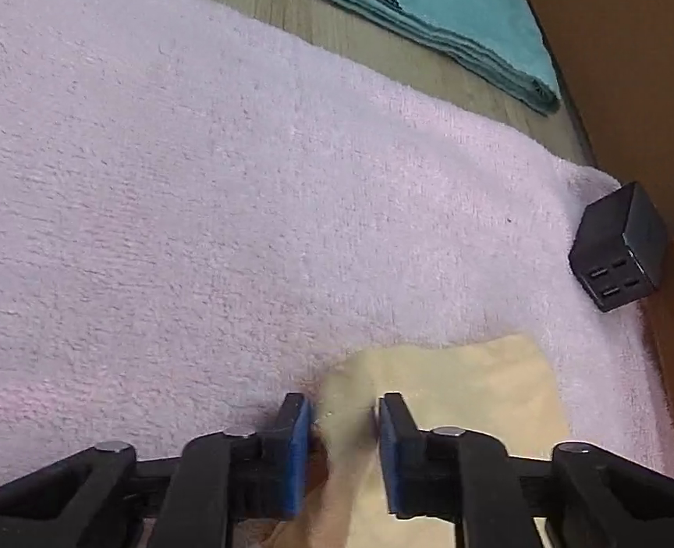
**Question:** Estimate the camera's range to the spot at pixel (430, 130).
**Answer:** Depth: 28.3cm.

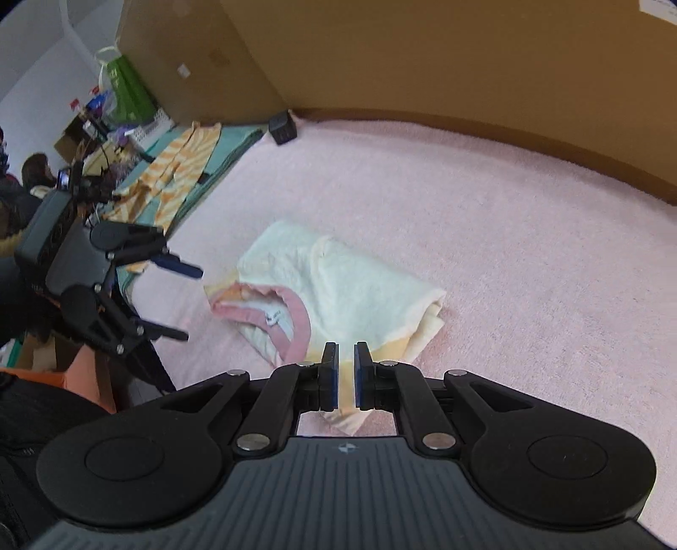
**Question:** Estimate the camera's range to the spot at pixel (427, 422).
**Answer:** Depth: 6.6cm.

